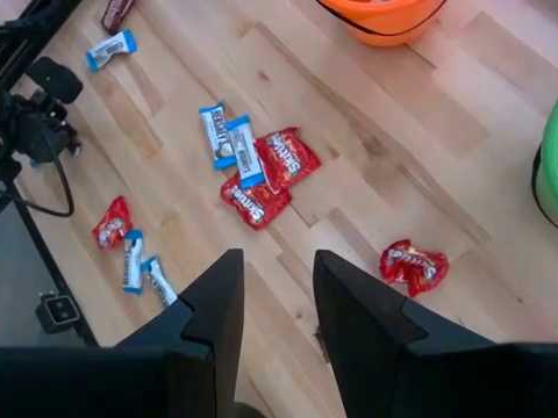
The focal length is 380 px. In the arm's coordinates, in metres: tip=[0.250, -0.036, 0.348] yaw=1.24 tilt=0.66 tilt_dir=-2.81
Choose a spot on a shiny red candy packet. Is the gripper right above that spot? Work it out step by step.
Shiny red candy packet: pixel (410, 266)
Going straight down, the gripper lands at: (394, 263)
Gap right in the image ~ 0.016 m
Gap up in the image ~ -0.003 m
Image right, in the arm's axes = (cos(yaw), sin(yaw)) = (cos(1.24), sin(1.24)) = (0.325, 0.946)
Image up, in the arm's axes = (-sin(yaw), cos(yaw)) = (-0.946, 0.325)
Move = gap right * image right + gap up * image up = 0.016 * (0.325, 0.946) + (-0.003) * (-0.946, 0.325) = (0.008, 0.014) m
Goal = tip + move = (0.250, -0.036) + (0.008, 0.014) = (0.258, -0.022) m
Distance to move = sqrt(0.008**2 + 0.014**2) = 0.016 m
Lined up (within 0.02 m)? 0.016 < 0.02, so yes
